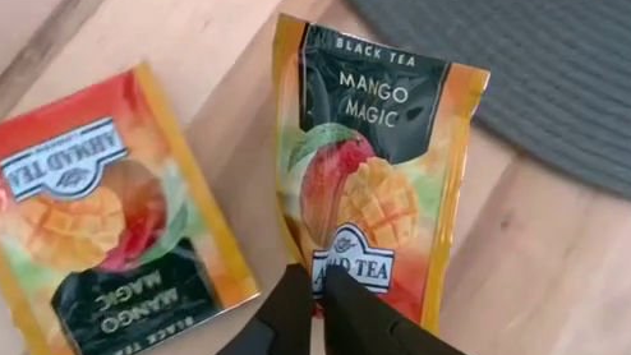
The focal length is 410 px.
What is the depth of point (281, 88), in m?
0.112
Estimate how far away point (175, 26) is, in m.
0.126
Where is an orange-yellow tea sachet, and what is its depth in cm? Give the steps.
Pixel: (76, 180)
Endpoints: (39, 109), (155, 342)
Apparent size = sqrt((155 - 39)**2 + (342 - 109)**2) = 260 px
Real size ~ 7.3 cm
Depth = focal length * real size / apparent size = 410 * 7.3 / 260 = 11.5 cm
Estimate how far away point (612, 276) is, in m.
0.141
